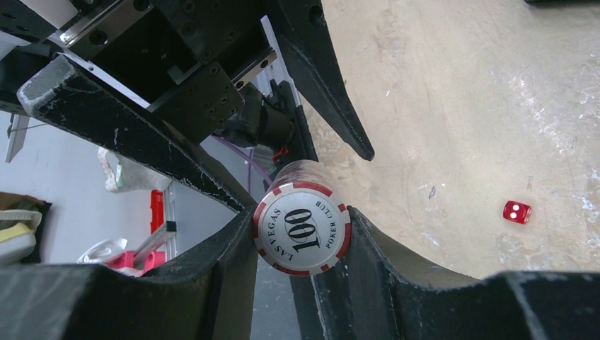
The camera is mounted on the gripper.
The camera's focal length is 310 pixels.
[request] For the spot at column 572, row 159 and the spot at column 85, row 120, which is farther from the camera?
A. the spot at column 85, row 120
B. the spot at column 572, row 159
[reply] B
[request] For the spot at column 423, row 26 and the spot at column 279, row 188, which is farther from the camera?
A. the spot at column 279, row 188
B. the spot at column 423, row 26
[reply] B
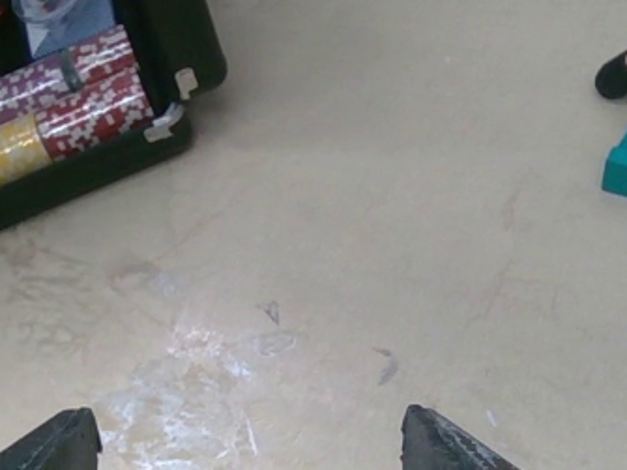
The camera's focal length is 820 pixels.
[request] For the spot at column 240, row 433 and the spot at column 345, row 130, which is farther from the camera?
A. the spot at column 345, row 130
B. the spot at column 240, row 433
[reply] A
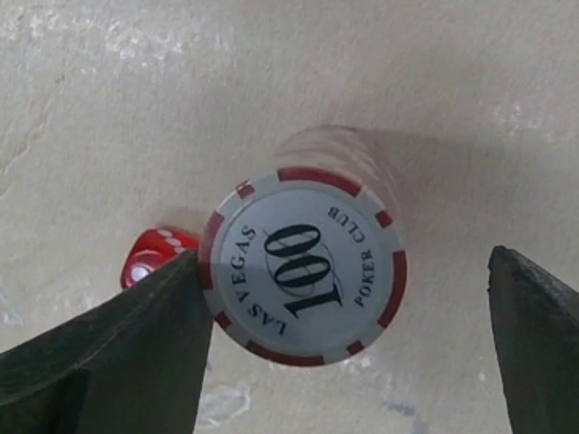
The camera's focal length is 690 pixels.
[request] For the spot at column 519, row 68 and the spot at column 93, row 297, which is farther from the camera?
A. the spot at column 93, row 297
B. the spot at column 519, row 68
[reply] A
